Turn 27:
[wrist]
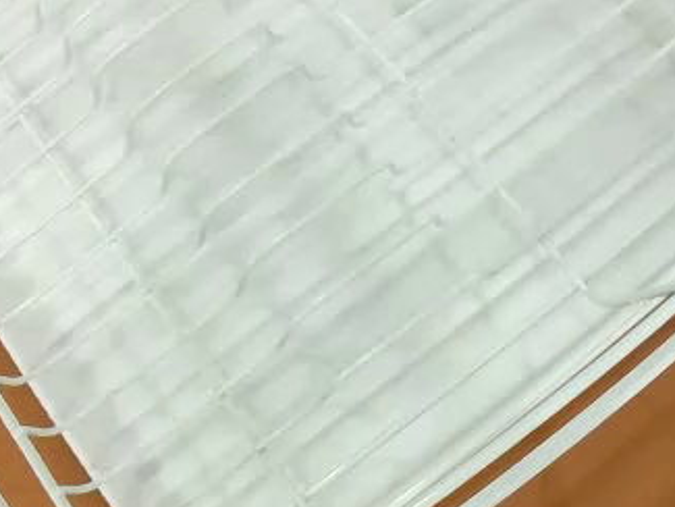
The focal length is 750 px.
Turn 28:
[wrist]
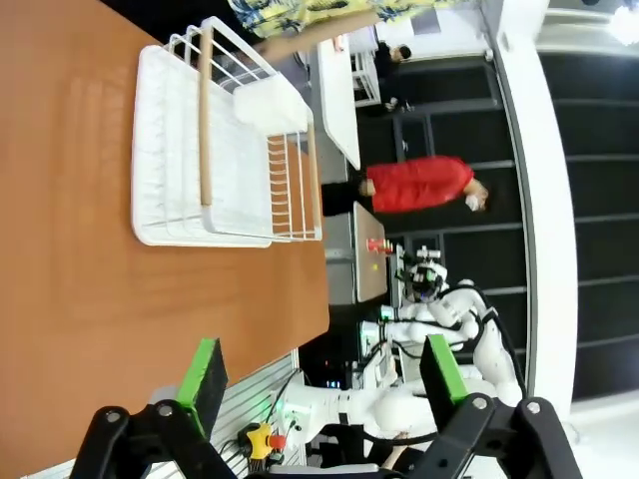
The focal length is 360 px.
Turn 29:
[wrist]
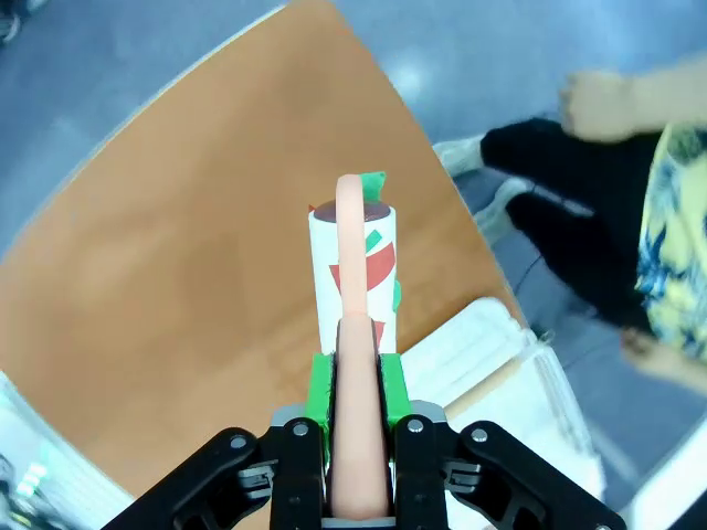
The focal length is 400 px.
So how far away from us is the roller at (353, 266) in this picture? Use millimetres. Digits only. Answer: 159
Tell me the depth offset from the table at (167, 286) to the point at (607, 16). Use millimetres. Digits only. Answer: 746
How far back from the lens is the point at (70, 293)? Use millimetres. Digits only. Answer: 369
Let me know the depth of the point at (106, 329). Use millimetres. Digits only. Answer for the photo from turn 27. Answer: 299
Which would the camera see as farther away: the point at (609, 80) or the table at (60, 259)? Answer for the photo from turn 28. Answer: point at (609, 80)
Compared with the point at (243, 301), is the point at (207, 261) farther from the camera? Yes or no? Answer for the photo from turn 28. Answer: no
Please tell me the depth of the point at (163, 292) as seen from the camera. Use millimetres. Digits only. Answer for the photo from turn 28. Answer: 501
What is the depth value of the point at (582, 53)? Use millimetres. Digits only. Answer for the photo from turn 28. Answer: 3624
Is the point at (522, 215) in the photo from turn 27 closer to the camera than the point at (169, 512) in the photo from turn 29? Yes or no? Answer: no
